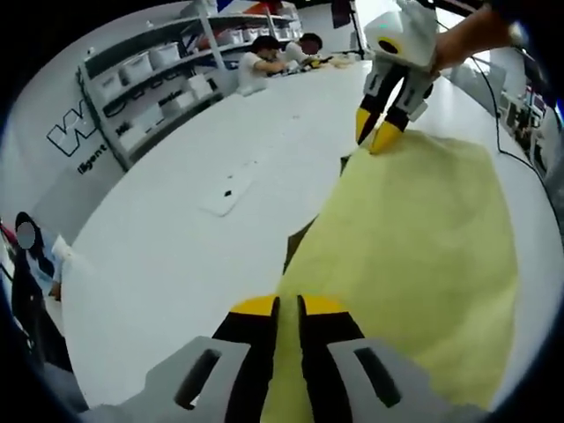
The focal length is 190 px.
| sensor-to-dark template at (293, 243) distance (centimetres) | 15.3 |
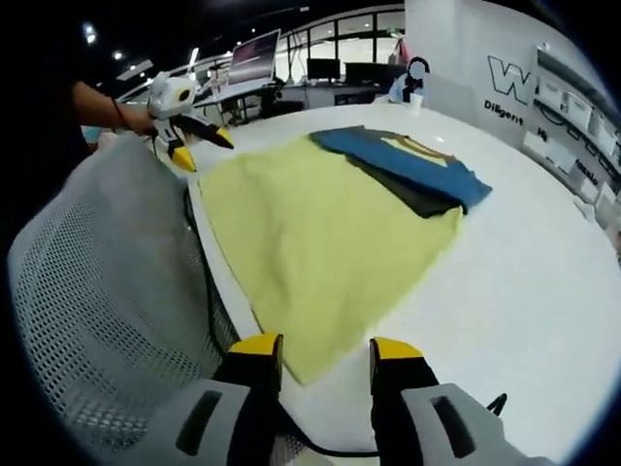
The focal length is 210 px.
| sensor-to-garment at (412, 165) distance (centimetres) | 28.7 |
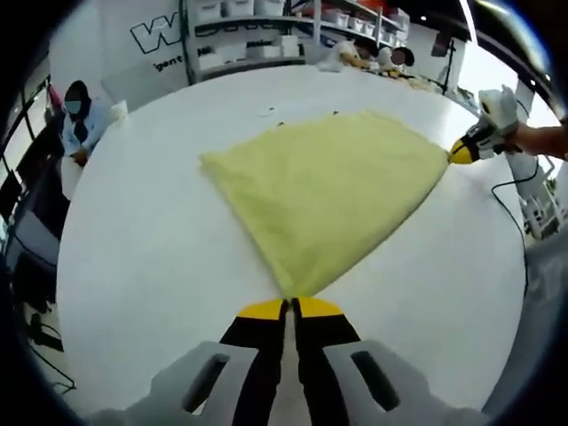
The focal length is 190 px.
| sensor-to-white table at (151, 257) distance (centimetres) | 14.2 |
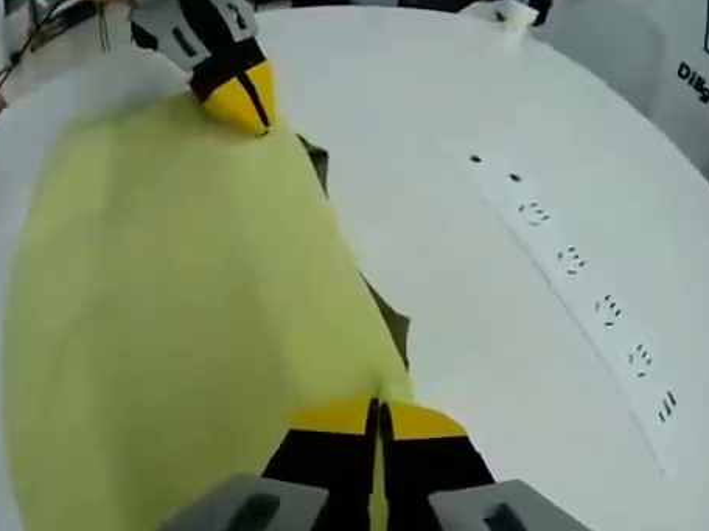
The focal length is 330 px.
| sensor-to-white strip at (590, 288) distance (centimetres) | 17.0 |
